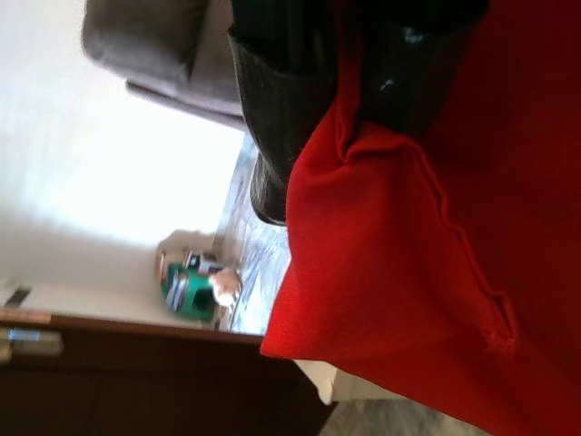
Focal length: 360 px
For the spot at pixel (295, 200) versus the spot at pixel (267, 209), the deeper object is the spot at pixel (267, 209).
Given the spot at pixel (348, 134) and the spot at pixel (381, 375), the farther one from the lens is the spot at pixel (381, 375).
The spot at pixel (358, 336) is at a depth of 6.7 cm.
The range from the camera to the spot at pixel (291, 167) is 6.5 cm.
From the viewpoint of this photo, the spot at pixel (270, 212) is 8.2 cm away.
